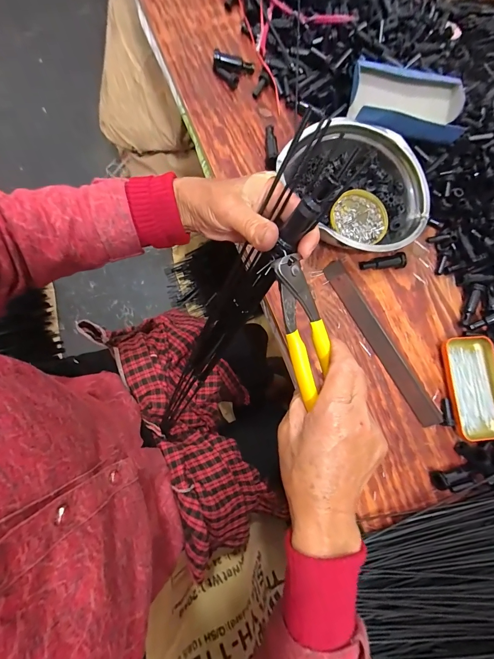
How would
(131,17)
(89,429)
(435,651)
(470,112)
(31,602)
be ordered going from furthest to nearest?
(131,17)
(470,112)
(435,651)
(89,429)
(31,602)

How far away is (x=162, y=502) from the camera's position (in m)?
0.46

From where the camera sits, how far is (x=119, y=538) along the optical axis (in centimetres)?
25.8

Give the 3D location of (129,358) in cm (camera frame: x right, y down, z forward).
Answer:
(-20.0, 4.9, 52.0)

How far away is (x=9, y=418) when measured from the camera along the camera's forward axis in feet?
0.63

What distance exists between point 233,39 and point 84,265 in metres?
0.50

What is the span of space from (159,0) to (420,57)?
45.0 centimetres

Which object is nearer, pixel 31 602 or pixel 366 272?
pixel 31 602

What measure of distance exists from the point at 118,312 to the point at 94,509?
104.4cm

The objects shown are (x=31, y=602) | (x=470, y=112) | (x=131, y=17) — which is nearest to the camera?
(x=31, y=602)

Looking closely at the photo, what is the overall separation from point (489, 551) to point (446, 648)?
12.3cm

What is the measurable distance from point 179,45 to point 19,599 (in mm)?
684

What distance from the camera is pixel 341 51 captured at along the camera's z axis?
495 millimetres

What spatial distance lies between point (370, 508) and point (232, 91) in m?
0.66

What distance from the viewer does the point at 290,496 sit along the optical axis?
23.2 centimetres

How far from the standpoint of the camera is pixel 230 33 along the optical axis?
52.5cm

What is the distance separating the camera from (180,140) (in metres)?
0.79

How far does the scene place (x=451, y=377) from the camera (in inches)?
17.79

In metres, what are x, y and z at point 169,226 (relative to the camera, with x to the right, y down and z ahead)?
(-0.078, -0.104, 0.309)

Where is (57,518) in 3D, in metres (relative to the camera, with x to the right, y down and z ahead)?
(-0.124, 0.124, 0.200)

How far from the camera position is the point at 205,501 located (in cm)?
48.5

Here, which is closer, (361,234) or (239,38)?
(361,234)

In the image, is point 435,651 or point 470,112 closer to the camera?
point 435,651
